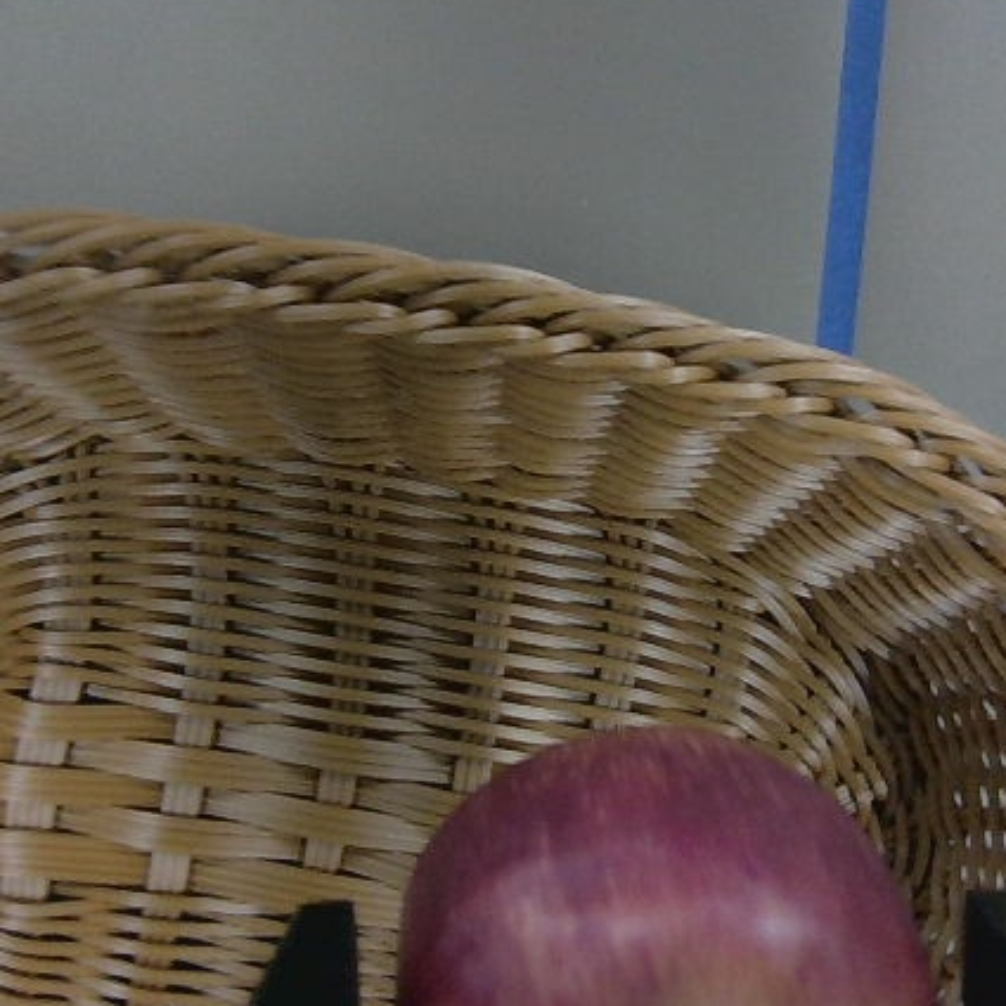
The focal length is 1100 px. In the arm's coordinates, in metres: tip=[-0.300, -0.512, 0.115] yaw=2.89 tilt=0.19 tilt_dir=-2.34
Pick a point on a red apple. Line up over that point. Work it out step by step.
Red apple: at (663, 917)
Going straight down, the gripper lands at: (653, 931)
Offset right in the image ≈ -0.002 m
Offset up in the image ≈ 0.009 m
Image right, in the arm's axes = (cos(yaw), sin(yaw)) = (cos(2.89), sin(2.89)) = (-0.969, 0.249)
Image up, in the arm's axes = (-sin(yaw), cos(yaw)) = (-0.249, -0.969)
Move = offset right · image right + offset up · image up = -0.002 · (-0.969, 0.249) + 0.009 · (-0.249, -0.969) = (0.000, -0.009) m
New position = tip + move = (-0.300, -0.512) + (0.000, -0.009) = (-0.300, -0.521) m
Distance to move = √(0.000² + (-0.009)²) = 0.009 m
Lined up before the move (within 0.02 m)? 0.009 < 0.02, so yes
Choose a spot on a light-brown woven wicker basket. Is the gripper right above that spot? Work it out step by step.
Light-brown woven wicker basket: at (519, 417)
Going straight down, the gripper lands at: (653, 931)
Offset right in the image ≈ -0.015 m
Offset up in the image ≈ 0.086 m
Image right, in the arm's axes = (cos(yaw), sin(yaw)) = (cos(2.89), sin(2.89)) = (-0.969, 0.249)
Image up, in the arm's axes = (-sin(yaw), cos(yaw)) = (-0.249, -0.969)
Move = offset right · image right + offset up · image up = -0.015 · (-0.969, 0.249) + 0.086 · (-0.249, -0.969) = (-0.007, -0.087) m
New position = tip + move = (-0.300, -0.512) + (-0.007, -0.087) = (-0.307, -0.599) m
Distance to move = √((-0.007)² + (-0.087)²) = 0.087 m
Lined up (within 0.02 m)? 0.087 ≥ 0.02, so no
